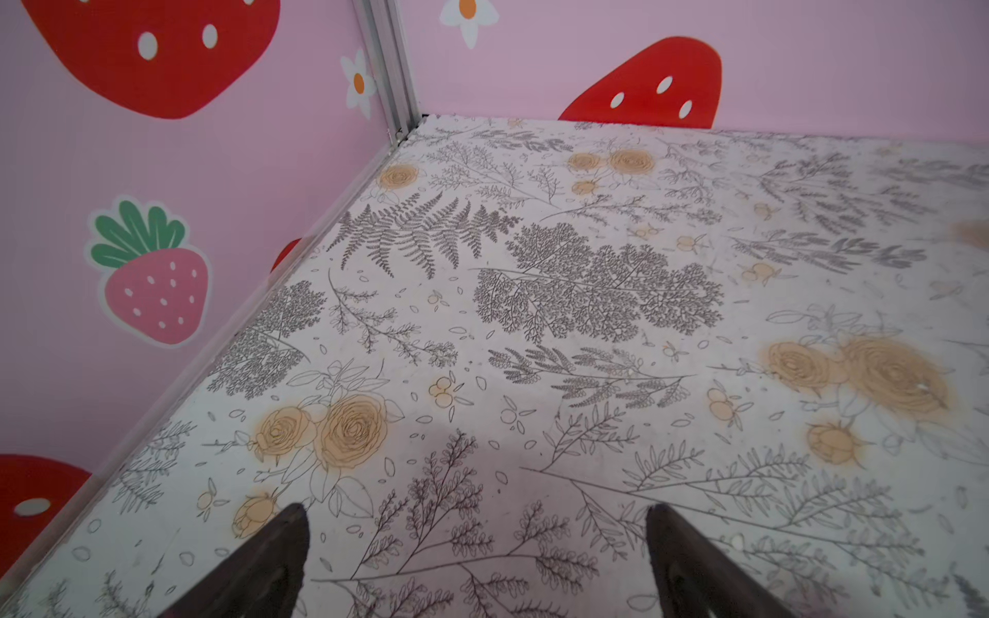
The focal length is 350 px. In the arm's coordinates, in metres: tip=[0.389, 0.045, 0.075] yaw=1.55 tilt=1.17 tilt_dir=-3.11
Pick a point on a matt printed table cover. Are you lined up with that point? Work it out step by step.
Matt printed table cover: pixel (592, 323)
Going straight down, the gripper lands at: (495, 563)
Offset right in the picture ≈ 0.064 m
Offset up in the picture ≈ 0.114 m
Picture right, in the arm's axes = (cos(yaw), sin(yaw)) = (cos(1.55), sin(1.55)) = (0.021, 1.000)
Picture up, in the arm's axes = (-sin(yaw), cos(yaw)) = (-1.000, 0.021)
Move = offset right · picture right + offset up · picture up = 0.064 · (0.021, 1.000) + 0.114 · (-1.000, 0.021) = (-0.113, 0.066) m
Goal = tip + move = (0.389, 0.045) + (-0.113, 0.066) = (0.276, 0.111) m
Length of the move = √((-0.113)² + 0.066²) = 0.131 m
Lined up (within 0.02 m)? 0.131 ≥ 0.02, so no
